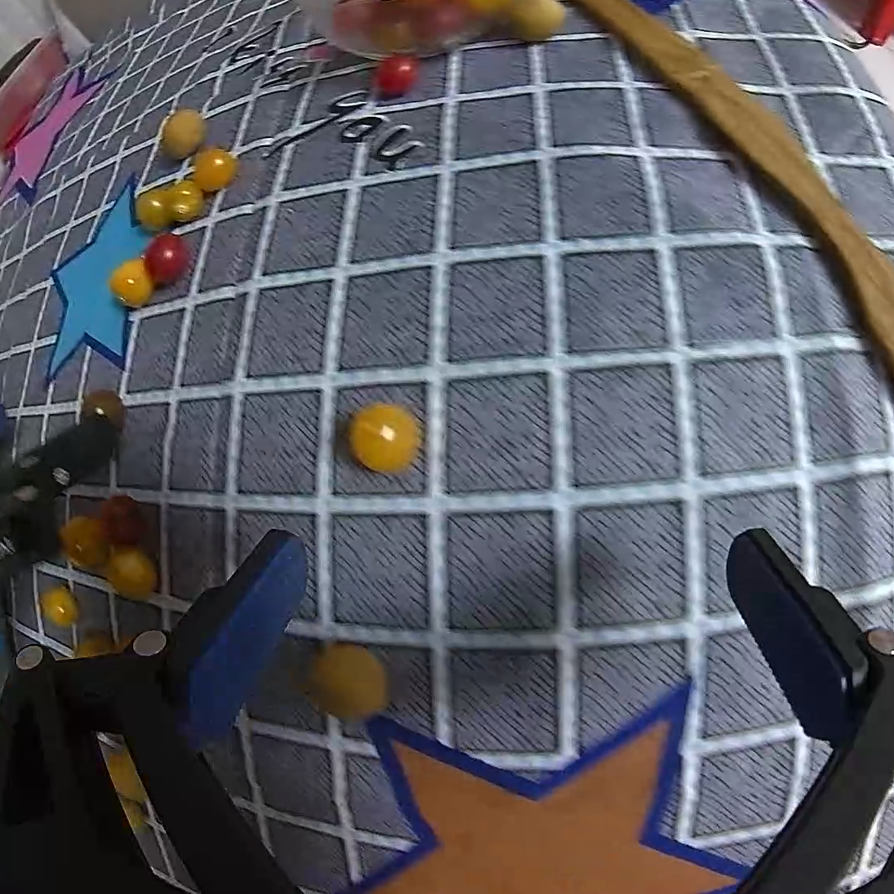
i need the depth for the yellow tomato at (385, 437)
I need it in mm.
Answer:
148 mm
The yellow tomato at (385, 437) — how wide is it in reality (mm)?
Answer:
23 mm
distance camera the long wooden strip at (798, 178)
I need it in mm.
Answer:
160 mm
